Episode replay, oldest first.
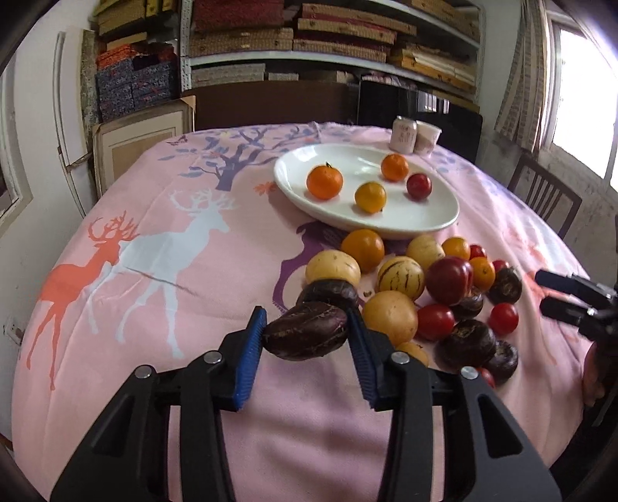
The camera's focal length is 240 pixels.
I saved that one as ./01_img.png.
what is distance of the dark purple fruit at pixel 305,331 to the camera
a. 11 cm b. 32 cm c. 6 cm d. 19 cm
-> a
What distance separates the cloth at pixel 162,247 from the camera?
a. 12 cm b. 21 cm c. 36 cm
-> b
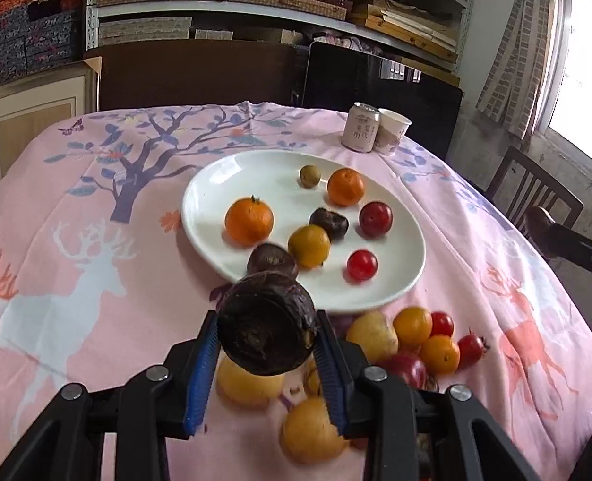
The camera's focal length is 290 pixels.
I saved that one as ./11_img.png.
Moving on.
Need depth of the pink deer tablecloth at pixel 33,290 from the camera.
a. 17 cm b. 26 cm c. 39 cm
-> a
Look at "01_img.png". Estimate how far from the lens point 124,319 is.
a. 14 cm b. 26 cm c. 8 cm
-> a
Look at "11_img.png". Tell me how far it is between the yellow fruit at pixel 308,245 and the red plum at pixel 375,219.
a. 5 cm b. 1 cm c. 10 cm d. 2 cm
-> c
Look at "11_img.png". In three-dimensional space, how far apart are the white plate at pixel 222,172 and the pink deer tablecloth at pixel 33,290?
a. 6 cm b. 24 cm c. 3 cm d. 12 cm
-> b
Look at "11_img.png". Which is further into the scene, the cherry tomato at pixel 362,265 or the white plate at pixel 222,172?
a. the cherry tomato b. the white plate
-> b
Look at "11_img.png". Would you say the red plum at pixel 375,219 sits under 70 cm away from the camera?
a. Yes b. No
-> a
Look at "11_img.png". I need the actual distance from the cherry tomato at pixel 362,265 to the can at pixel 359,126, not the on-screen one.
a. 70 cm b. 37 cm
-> b
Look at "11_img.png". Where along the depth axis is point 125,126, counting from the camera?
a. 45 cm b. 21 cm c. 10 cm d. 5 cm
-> a
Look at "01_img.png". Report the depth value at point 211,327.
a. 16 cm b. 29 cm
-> a
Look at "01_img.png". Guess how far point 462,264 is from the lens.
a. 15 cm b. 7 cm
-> a
